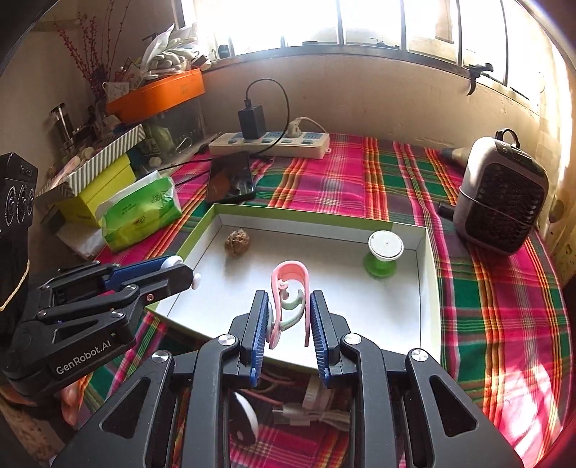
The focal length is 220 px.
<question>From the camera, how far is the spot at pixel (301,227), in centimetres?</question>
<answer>23.7 centimetres.</answer>
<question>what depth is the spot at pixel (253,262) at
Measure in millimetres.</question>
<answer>228 millimetres.</answer>
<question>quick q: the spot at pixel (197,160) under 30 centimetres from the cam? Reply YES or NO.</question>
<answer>NO.</answer>
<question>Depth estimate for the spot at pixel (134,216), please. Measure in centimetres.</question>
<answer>26.4 centimetres.</answer>
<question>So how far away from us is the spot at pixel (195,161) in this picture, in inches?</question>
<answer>17.4 inches.</answer>
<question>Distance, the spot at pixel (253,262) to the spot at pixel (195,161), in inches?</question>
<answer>13.4 inches.</answer>
